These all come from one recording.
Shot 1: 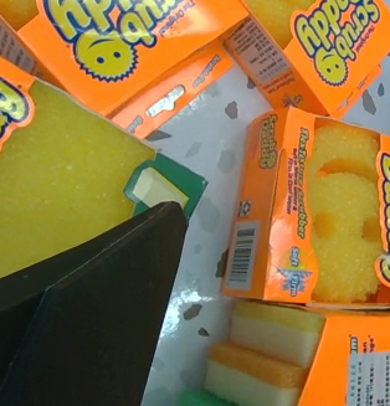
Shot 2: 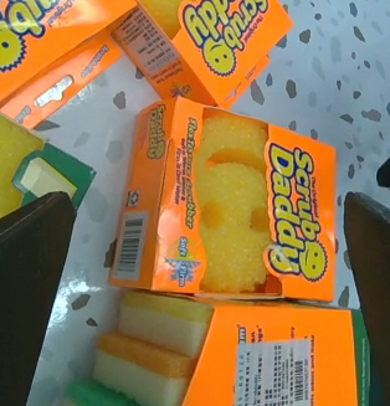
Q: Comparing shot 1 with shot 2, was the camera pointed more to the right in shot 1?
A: No.
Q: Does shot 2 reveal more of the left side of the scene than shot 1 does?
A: No.
